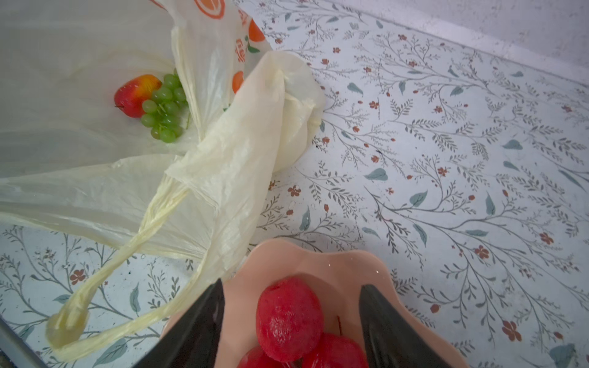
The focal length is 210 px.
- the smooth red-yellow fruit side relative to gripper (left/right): Left
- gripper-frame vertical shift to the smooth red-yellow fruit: 2.3 inches up
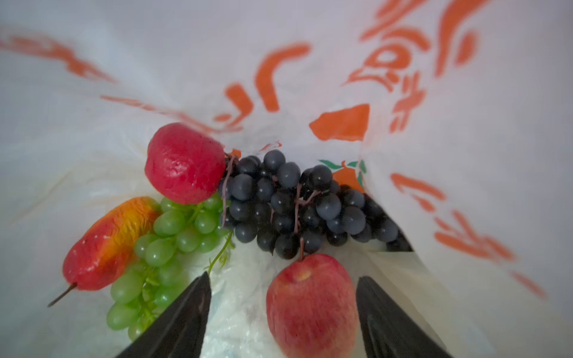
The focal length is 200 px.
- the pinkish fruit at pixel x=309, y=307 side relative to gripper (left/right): Right
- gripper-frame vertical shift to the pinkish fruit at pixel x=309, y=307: 1.2 inches down
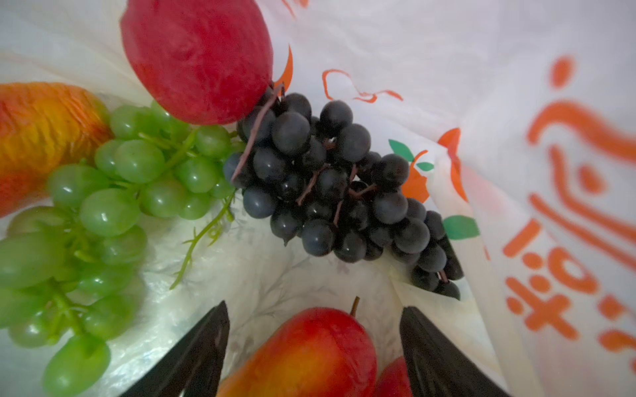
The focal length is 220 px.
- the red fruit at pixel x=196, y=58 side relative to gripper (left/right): Left
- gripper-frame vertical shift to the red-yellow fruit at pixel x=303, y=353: 0.5 inches down
